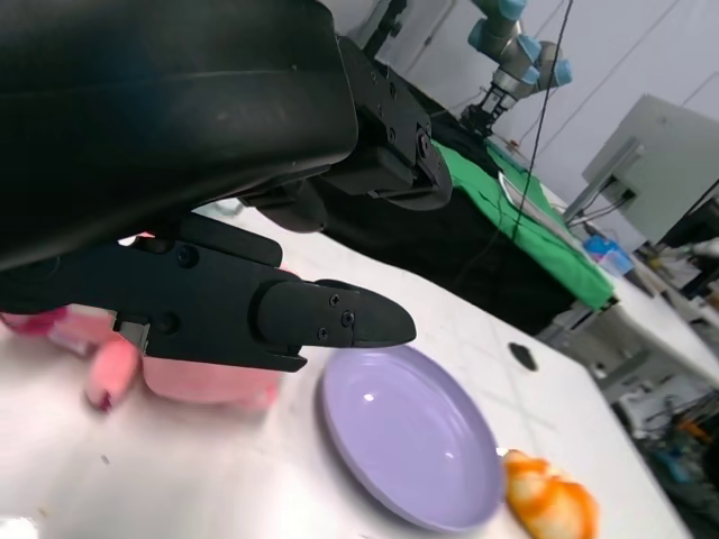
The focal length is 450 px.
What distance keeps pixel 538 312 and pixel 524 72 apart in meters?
0.640

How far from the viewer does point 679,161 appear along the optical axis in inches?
53.80

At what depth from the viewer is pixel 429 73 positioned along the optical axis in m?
1.965

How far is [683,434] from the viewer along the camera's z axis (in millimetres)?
2356

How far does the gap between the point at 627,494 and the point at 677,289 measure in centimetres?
275.7

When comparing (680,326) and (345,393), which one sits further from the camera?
(680,326)

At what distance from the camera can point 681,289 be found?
9.115 ft

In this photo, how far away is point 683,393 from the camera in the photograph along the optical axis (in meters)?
2.311

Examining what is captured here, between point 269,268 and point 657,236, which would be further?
point 657,236

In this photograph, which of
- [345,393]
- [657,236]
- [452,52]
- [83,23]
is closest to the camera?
[83,23]

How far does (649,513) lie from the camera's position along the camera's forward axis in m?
0.594

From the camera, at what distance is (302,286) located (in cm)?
10.7

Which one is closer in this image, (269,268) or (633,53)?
(269,268)

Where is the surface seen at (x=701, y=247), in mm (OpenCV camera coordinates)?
(1679, -110, 2203)

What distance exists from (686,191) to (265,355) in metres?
1.574

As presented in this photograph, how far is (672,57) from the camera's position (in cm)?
198.1

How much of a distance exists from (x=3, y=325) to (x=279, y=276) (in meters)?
0.276

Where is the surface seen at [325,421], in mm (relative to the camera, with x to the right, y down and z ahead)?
(-35, 132, 386)

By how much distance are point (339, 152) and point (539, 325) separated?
1134 millimetres

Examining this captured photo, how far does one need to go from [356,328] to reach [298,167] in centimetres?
5.3

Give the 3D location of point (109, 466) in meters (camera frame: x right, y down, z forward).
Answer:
(-0.150, 0.115, 0.258)

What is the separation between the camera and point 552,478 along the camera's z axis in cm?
45.4

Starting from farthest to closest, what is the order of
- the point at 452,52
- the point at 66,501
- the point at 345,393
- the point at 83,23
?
the point at 452,52 → the point at 345,393 → the point at 66,501 → the point at 83,23
